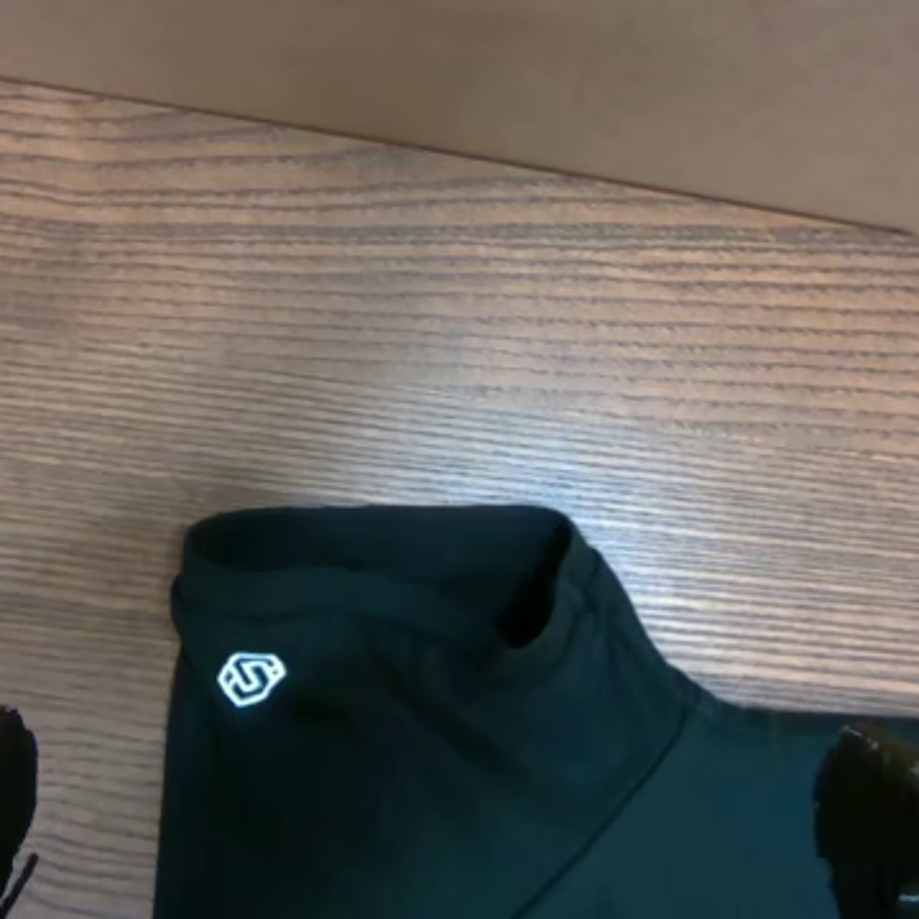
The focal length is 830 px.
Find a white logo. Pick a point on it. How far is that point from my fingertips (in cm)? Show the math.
Where the fingertips would meet: at (424, 754), depth ≈ 9.5 cm
White logo: at (251, 675), depth ≈ 24.7 cm
Forward = object depth − fingertip depth = 24.7 − 9.5 = 15.2 cm
Right of the fingertips ≈ -5.3 cm
Down from the fingertips ≈ 3.0 cm
Straight-line distance = √(forward² + right² + down²) = √(15.2² + (-5.3)² + 3.0²) = 16.4 cm
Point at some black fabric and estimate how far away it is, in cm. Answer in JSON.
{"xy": [483, 767], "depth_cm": 25.1}
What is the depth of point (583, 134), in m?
0.258
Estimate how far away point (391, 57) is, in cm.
22.9
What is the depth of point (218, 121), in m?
0.276
